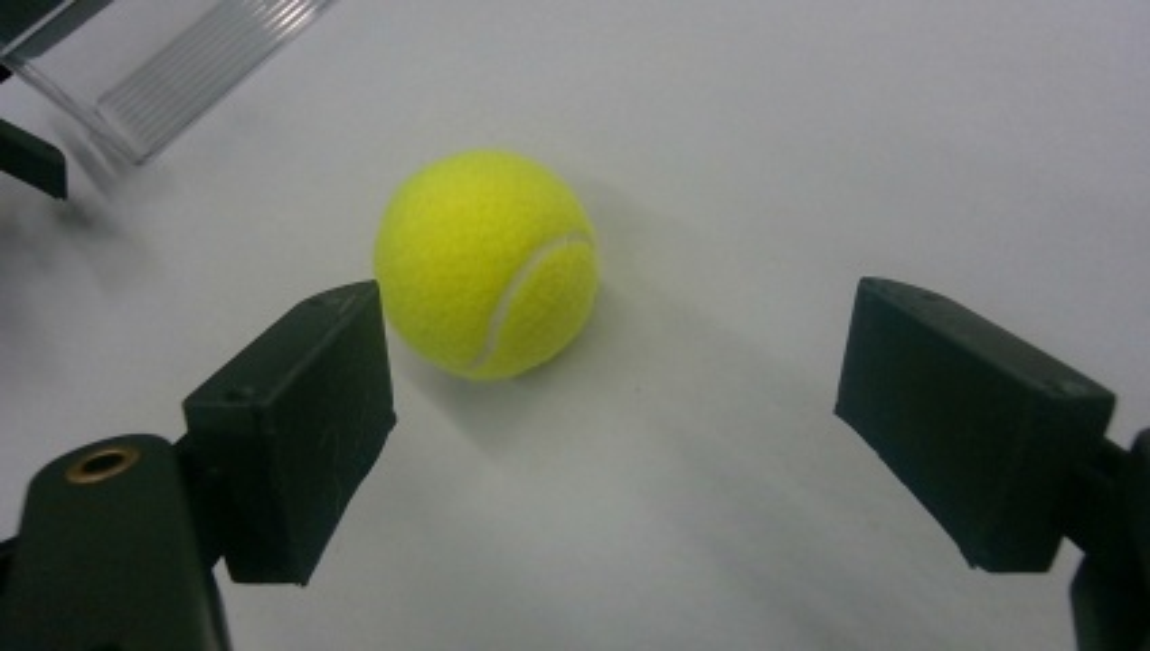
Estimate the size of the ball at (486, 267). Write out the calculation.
Real size ≈ 6.3 cm
Edges: (486, 150), (486, 378)
Size in the image = 378 - 150 = 228 px
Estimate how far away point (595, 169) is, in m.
0.229
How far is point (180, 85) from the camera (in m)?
0.352
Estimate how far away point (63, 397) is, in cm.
25.5
